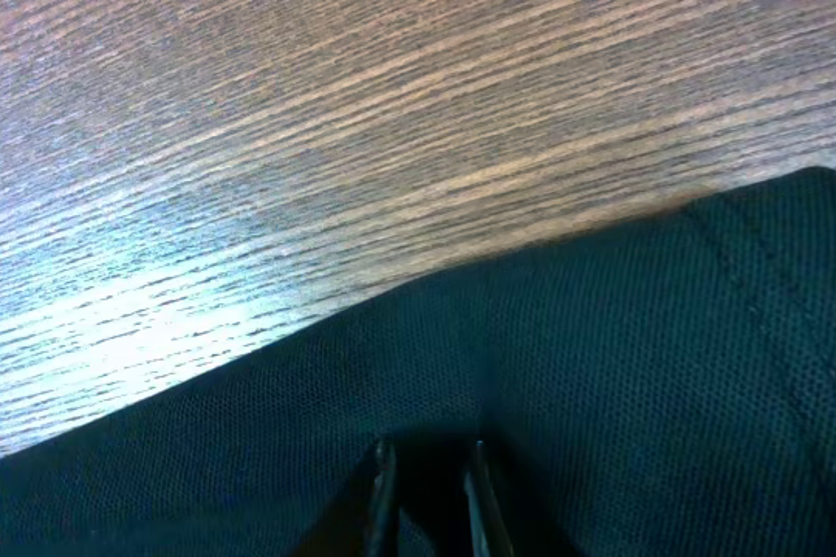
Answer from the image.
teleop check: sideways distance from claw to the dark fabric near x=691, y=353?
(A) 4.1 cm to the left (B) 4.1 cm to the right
(B)
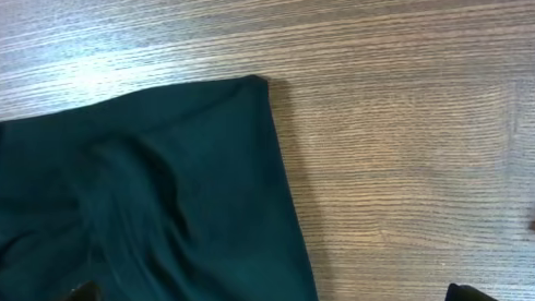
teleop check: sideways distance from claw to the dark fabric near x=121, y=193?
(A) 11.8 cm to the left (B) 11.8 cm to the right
(A)
